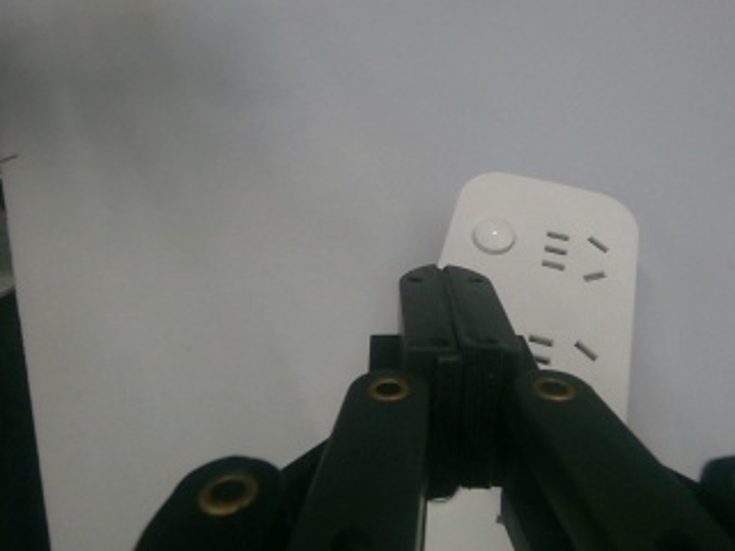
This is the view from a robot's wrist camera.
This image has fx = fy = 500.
how far between the surface at <17, 51> and the white plastic power strip located at <552, 285>
Use inches. Tell me briefly.
About 12.4 inches apart.

Depth reading at the white plastic power strip located at <552, 285>, in inches? Tell me briefly.
6.5 inches or so.

Roughly how far is the surface at <380, 324> from the surface at <423, 260> in the actual scene, in inches? Tell me briefly.
Estimated: 1.4 inches.

Which object lies further away from the lens, the surface at <635, 143> or the surface at <380, 324>? Answer in a sentence.
My answer is the surface at <635, 143>.

Tell me the distance from the viewpoint to the surface at <476, 439>. Use inches. Tell me briefly.
Looks like 2.9 inches.

From the camera's point of view, which is nearer: the surface at <423, 260> or the surface at <17, 51>? Answer in a sentence.
I'd say the surface at <423, 260>.

